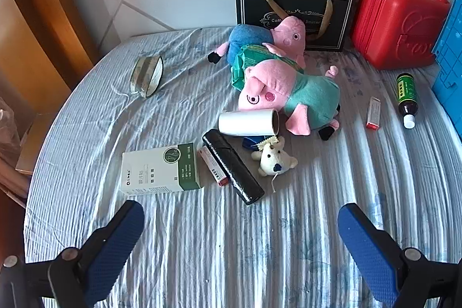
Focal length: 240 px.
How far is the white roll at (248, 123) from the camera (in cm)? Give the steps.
True size ~ 4.3 cm
Edge pixels: (248, 110), (248, 135)
Size in pixels = 135 - 110 = 25 px
Distance from the camera = focal length * true size / size in pixels = 240 * 4.3 / 25 = 41.3 cm
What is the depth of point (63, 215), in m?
0.379
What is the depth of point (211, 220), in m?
0.378
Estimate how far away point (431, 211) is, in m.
0.346
